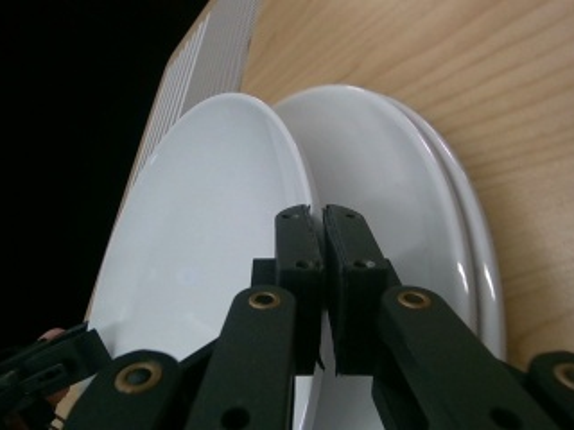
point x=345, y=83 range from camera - 0.189 m
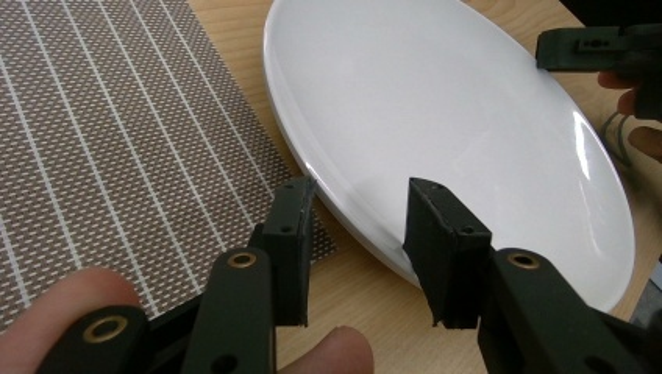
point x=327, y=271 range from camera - 0.128 m
